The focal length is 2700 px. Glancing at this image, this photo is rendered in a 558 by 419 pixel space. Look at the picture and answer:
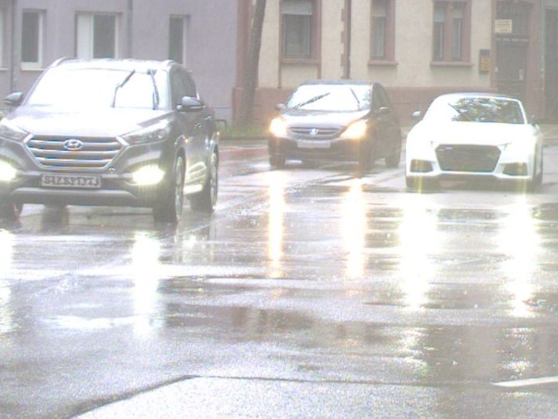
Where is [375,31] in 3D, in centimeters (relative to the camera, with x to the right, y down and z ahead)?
(277, -506, 7750)

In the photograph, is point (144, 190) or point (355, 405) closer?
point (355, 405)

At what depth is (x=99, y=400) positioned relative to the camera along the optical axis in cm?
1178

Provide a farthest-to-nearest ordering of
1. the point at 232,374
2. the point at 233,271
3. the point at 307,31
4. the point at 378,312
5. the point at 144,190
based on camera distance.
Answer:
the point at 307,31, the point at 144,190, the point at 233,271, the point at 378,312, the point at 232,374

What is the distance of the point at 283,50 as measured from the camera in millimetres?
67821

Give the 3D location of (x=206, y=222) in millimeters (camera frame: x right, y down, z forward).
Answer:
(-724, 131, 27088)

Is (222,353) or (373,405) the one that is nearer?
(373,405)

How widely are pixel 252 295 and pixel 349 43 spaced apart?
59883 mm

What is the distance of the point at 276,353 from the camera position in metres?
13.5

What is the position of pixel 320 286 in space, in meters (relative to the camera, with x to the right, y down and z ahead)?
(0.27, 0.50, 17.60)

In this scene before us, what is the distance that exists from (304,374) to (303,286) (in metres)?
4.92

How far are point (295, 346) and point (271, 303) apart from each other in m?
2.53

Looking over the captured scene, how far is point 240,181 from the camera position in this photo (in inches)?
1184

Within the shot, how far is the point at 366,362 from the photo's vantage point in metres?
13.4

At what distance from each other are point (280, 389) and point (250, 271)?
720 centimetres

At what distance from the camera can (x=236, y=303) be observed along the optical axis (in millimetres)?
16460

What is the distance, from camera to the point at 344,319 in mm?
15094

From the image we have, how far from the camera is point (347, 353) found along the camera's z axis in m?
13.7

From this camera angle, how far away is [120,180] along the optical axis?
86.9 ft

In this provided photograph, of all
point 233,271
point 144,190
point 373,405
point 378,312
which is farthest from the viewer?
point 144,190

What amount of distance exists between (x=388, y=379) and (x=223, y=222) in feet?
47.9

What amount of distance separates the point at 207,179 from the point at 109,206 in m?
1.32

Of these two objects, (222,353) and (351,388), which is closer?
(351,388)
